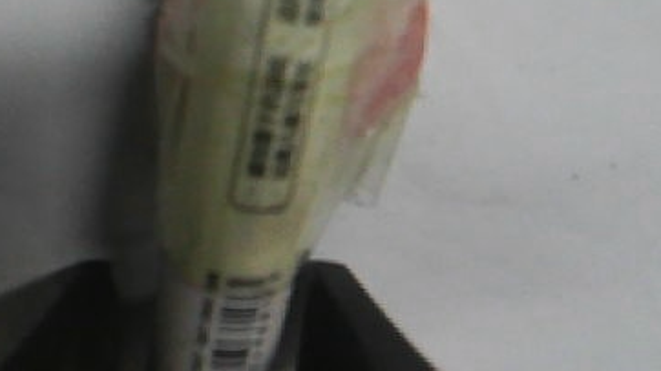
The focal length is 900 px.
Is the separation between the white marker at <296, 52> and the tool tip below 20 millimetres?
No
